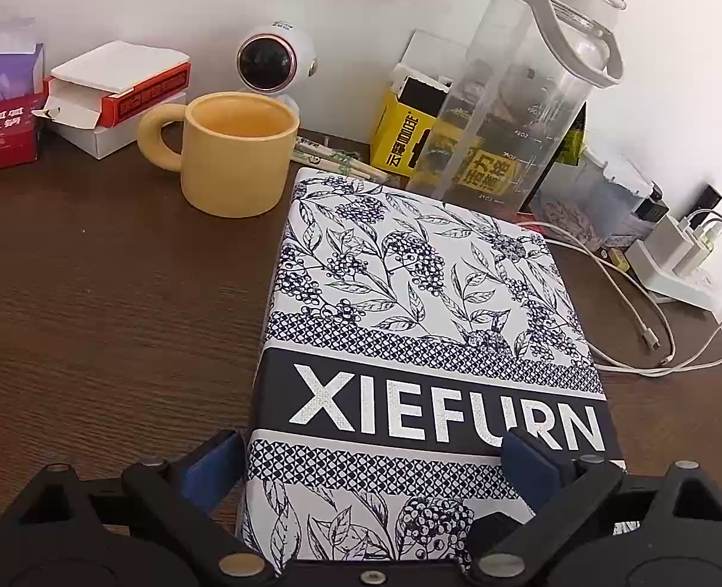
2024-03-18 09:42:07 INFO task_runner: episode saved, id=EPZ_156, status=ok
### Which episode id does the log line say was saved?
The saved episode id is EPZ_156.

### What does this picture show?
A gripper is positioned over a patterned, book-shaped item marked XIEFURN on a dark wooden desk, with a mug, a clear pitcher, small boxes and cables around it.

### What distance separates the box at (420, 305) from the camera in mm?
179 millimeters.

